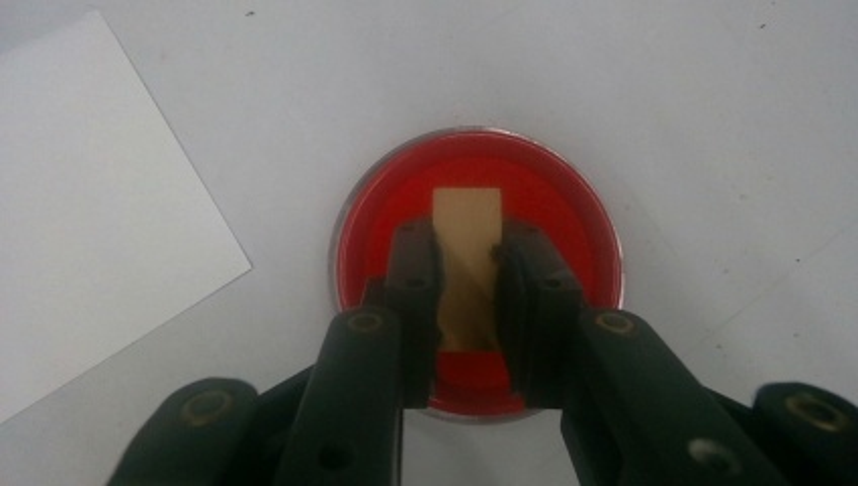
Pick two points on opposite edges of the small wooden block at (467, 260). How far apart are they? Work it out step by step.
Physical size ~ 3.4 cm
Endpoints: (467, 189), (467, 349)
Apparent size = 349 - 189 = 160 px
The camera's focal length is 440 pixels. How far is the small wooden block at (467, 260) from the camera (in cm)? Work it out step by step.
Depth = focal length * physical size / apparent size = 440 * 3.4 / 160 = 9.3 cm
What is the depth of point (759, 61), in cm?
14.6
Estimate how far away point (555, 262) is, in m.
0.081
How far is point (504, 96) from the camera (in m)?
0.140
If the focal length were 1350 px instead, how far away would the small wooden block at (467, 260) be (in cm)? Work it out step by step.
Depth = focal length * physical size / apparent size = 1350 * 3.4 / 160 = 28.7 cm
